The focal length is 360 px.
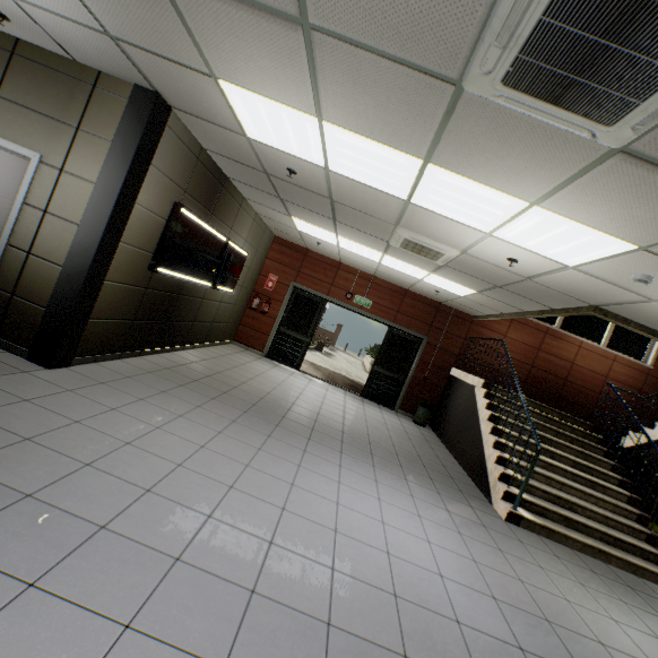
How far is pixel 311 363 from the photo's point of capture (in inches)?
498

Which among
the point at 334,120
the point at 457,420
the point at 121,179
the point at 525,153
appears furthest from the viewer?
the point at 457,420

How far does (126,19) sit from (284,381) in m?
6.47

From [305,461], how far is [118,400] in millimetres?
2215

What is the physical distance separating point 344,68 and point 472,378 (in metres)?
7.29

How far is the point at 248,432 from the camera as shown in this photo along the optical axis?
15.0 ft

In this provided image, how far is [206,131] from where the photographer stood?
460 cm

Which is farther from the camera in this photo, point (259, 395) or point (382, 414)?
point (382, 414)

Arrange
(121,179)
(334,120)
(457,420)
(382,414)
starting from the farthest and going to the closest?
(382,414) → (457,420) → (121,179) → (334,120)

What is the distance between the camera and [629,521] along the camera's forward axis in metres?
5.61

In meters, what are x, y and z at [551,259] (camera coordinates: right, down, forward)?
(2.55, -0.79, 4.06)

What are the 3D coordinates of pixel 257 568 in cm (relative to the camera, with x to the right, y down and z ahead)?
(-47, 159, 242)

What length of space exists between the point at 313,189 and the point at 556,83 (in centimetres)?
361

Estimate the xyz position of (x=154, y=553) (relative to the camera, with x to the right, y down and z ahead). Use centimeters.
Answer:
(-105, 136, 222)

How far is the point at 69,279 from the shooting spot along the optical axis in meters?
4.13

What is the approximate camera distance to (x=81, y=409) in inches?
140

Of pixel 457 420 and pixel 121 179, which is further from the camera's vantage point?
pixel 457 420

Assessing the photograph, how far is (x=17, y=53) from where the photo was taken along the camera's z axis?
13.7 feet

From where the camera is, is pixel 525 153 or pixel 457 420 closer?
pixel 525 153

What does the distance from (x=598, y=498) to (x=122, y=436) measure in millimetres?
6997

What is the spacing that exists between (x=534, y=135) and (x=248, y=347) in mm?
8984

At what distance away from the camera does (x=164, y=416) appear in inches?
162

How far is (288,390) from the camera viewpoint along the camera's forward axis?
7.57m
